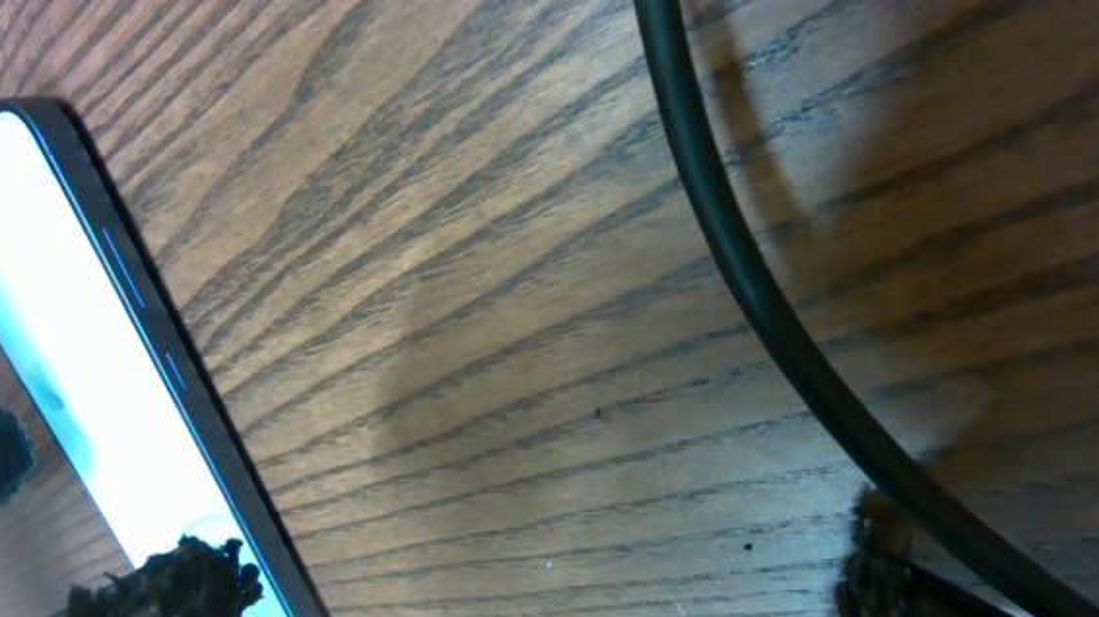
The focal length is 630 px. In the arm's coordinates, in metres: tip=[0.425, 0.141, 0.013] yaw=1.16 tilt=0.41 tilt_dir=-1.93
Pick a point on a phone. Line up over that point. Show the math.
Phone: pixel (37, 249)
Going straight down, the gripper lands at: (598, 489)
Gap right in the picture ≈ -0.135 m
Gap up in the picture ≈ 0.030 m
Picture right, in the arm's axes = (cos(yaw), sin(yaw)) = (cos(1.16), sin(1.16)) = (0.399, 0.917)
Picture up, in the arm's axes = (-sin(yaw), cos(yaw)) = (-0.917, 0.399)
Move = gap right × picture right + gap up × picture up = -0.135 × (0.399, 0.917) + 0.030 × (-0.917, 0.399) = (-0.081, -0.112) m
New position = tip + move = (0.425, 0.141) + (-0.081, -0.112) = (0.344, 0.029) m
Distance to move = √((-0.081)² + (-0.112)²) = 0.138 m
Already lined up (within 0.02 m)? 0.138 ≥ 0.02, so no
